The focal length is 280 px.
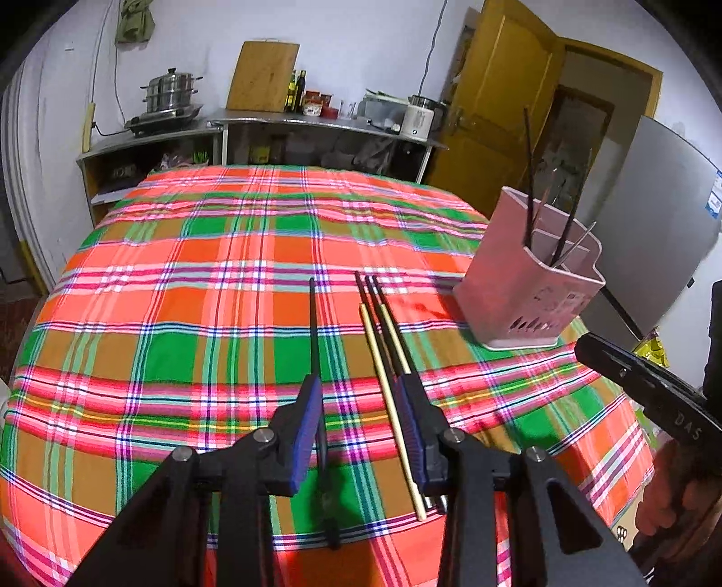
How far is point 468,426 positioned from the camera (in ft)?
0.65

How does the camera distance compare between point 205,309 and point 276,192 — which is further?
point 276,192

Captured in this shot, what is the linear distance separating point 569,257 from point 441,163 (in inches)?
55.63

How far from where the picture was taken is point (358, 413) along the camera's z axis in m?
0.19

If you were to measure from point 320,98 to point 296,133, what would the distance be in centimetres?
25.6

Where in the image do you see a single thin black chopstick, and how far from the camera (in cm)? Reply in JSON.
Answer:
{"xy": [312, 330], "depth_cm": 23.2}

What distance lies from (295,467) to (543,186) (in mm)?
4095

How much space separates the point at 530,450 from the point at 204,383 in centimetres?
19.7

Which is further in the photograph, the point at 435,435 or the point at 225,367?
the point at 225,367

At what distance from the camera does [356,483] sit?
0.502 feet

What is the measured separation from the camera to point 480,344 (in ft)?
0.87

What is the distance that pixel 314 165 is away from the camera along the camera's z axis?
1423 mm

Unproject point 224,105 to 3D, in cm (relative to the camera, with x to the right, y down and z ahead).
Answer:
(-71.8, -111.5, 108.1)

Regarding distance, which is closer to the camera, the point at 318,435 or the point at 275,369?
the point at 318,435

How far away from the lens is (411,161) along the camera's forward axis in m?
1.44

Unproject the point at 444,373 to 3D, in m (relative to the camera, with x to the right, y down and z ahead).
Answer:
(0.077, 0.055, 0.231)

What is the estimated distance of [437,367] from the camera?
9.19 inches

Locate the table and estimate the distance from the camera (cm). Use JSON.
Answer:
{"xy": [181, 280], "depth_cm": 23.0}

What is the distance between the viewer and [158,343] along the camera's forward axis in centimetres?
18.1
